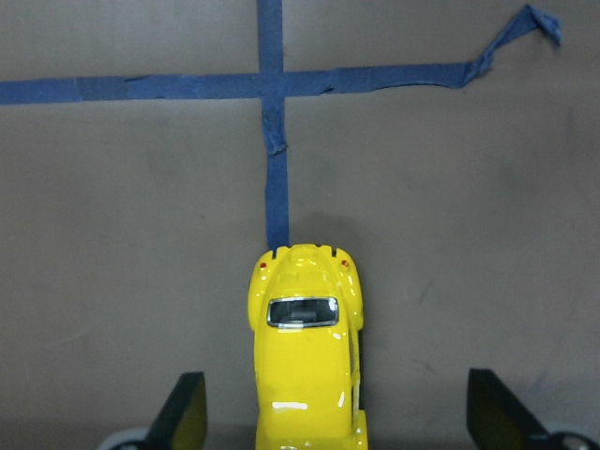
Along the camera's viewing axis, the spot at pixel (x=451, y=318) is 19.0 cm out.
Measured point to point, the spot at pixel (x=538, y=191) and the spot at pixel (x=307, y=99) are 10.3 cm apart.
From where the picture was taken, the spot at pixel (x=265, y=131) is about 18.5 cm away.
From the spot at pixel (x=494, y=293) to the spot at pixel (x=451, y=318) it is 2.1 cm.
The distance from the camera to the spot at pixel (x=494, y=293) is 18.7 cm.
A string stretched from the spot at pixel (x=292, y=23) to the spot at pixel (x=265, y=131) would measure 4.5 cm.
